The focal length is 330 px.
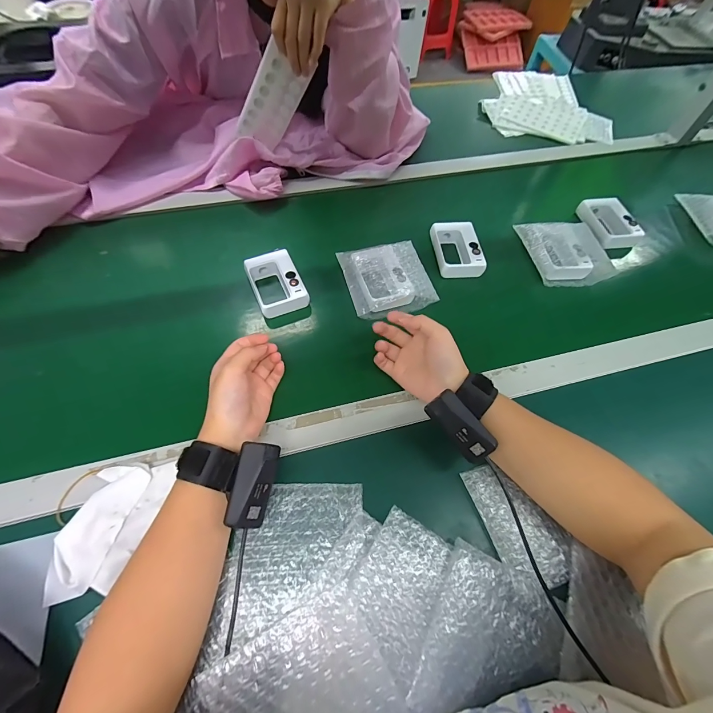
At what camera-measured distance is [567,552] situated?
12.47 inches

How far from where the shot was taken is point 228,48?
0.534m

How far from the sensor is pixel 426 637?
0.895ft

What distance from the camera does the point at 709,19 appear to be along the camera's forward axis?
99.6cm

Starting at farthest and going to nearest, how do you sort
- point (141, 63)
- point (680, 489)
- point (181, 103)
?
1. point (181, 103)
2. point (141, 63)
3. point (680, 489)

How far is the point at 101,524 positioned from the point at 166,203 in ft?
1.586

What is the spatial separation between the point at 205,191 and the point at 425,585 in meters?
0.638

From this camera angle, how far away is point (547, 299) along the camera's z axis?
0.500 meters

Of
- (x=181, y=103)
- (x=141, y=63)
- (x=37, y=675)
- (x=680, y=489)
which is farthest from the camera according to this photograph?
(x=181, y=103)

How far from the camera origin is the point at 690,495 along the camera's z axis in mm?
360

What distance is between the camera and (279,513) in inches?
12.89

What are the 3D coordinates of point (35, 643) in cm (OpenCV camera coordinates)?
(-26.4, 23.5, 27.5)

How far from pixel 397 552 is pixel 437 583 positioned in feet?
0.135

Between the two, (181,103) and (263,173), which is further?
(181,103)

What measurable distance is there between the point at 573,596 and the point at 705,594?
4.30 inches

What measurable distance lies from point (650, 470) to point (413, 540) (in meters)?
0.279

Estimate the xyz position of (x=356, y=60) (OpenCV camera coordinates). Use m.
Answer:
(0.000, -0.428, 0.483)

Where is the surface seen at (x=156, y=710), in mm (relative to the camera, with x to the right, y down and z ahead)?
(-132, 234, 221)

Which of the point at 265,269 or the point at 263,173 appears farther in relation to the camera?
the point at 263,173

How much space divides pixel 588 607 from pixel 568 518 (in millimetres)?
72

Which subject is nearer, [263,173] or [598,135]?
[263,173]

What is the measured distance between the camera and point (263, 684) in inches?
9.62

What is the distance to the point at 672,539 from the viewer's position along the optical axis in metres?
0.260
